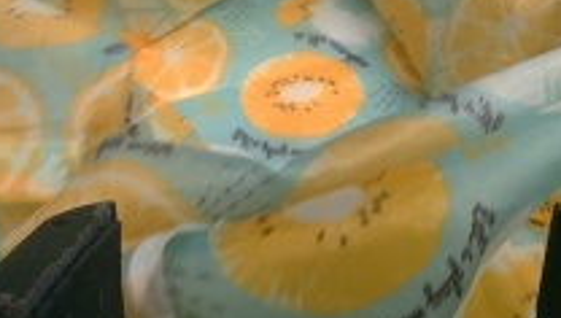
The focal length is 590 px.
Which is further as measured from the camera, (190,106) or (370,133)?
(190,106)

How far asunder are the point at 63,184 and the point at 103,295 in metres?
0.071

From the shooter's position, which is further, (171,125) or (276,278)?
(171,125)

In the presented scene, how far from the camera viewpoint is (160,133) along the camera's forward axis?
20.7cm

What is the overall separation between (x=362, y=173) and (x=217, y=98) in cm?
12.0

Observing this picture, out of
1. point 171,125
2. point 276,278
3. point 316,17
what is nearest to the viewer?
point 276,278

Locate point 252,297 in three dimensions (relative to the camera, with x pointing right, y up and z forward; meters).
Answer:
(-0.005, -0.027, 0.110)

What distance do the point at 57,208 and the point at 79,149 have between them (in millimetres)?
28

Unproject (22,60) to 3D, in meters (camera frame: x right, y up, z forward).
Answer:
(-0.072, 0.027, 0.167)

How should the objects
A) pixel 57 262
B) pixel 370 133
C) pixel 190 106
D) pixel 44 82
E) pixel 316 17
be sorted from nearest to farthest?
pixel 57 262
pixel 370 133
pixel 44 82
pixel 190 106
pixel 316 17

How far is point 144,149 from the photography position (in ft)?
0.444

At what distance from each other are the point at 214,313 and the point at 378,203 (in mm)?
39

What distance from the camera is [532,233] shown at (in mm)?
159

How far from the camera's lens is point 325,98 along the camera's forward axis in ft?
0.762

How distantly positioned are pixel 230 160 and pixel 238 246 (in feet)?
0.076

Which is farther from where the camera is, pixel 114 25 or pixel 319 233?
pixel 114 25

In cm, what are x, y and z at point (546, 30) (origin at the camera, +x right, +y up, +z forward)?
(8.1, 3.9, 18.2)

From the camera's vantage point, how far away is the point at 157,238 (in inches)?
4.54

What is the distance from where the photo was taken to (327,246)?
0.372ft

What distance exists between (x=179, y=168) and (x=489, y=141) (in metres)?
0.069

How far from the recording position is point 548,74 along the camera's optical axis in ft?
0.458

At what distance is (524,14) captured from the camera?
18.7 cm

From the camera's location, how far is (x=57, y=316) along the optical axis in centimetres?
7.1
